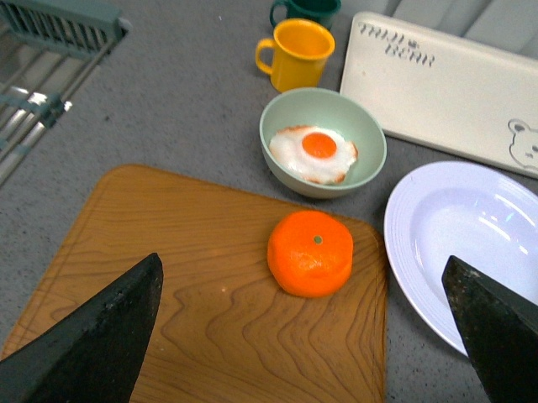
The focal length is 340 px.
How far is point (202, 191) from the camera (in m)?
0.342
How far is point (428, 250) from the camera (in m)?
0.350
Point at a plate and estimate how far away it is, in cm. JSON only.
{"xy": [462, 210], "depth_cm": 38.0}
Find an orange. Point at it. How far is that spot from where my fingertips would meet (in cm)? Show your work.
Where the fingertips would meet: at (302, 267), depth ≈ 10.2 cm
Orange: at (311, 245), depth ≈ 26.5 cm
Forward = object depth − fingertip depth = 26.5 − 10.2 = 16.3 cm
Right of the fingertips ≈ 2.4 cm
Down from the fingertips ≈ 1.2 cm
Distance = √(forward² + right² + down²) = √(16.3² + 2.4² + 1.2²) = 16.5 cm
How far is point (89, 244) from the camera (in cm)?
29.7
